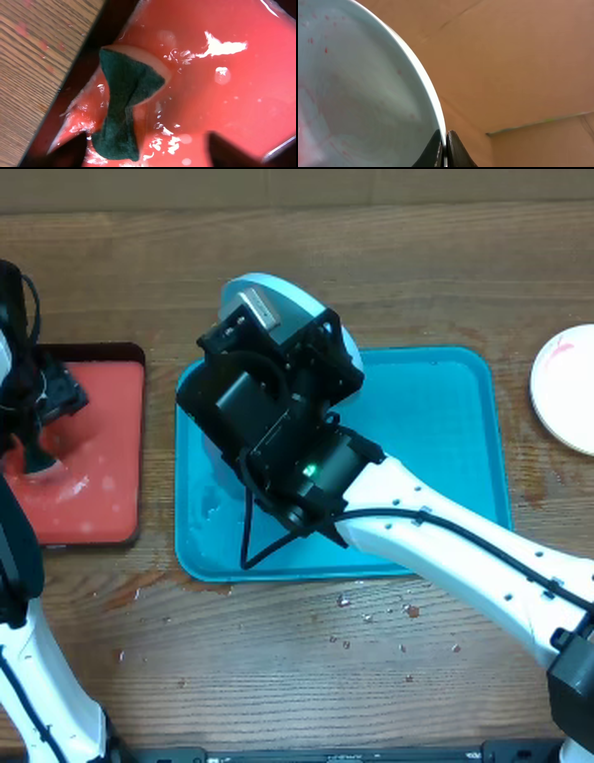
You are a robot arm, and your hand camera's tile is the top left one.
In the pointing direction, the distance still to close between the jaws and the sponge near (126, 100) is 23 millimeters.
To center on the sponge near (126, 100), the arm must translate left.
